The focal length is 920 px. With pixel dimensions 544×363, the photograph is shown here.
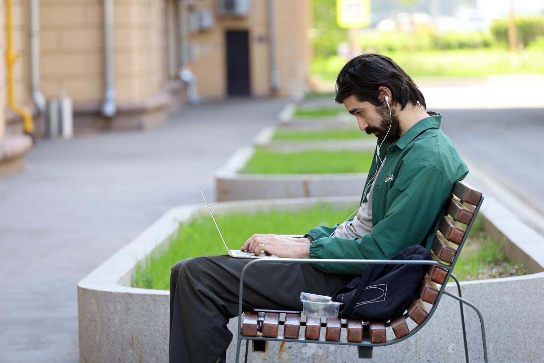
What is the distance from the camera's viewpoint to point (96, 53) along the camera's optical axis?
19969mm

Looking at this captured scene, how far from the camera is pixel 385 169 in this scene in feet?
12.2

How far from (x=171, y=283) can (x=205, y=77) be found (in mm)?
33456

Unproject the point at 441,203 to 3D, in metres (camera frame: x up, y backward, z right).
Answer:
(-0.08, -3.51, 0.65)

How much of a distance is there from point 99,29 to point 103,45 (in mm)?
348

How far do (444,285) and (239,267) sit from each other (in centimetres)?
80

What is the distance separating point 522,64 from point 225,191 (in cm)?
4552

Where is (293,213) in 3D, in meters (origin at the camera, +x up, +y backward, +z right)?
(-0.27, -7.59, 0.17)

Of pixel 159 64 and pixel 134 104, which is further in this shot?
pixel 159 64

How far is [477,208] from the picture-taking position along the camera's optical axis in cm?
337

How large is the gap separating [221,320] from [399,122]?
41.6 inches

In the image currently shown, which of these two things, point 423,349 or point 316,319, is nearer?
point 316,319

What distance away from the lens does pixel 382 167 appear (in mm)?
3768

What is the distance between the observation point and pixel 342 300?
11.7 feet

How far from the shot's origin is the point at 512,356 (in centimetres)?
436

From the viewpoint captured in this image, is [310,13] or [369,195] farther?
[310,13]

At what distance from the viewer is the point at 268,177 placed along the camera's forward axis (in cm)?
920

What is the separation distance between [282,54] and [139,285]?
1238 inches

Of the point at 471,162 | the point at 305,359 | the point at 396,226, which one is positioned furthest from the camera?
the point at 471,162

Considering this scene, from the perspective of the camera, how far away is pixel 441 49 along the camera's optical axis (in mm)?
65312

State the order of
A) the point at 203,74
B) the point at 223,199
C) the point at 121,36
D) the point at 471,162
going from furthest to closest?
the point at 203,74
the point at 121,36
the point at 471,162
the point at 223,199

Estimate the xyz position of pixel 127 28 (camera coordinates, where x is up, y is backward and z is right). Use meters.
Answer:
(3.37, -20.25, -3.19)

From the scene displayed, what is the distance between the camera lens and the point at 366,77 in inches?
140
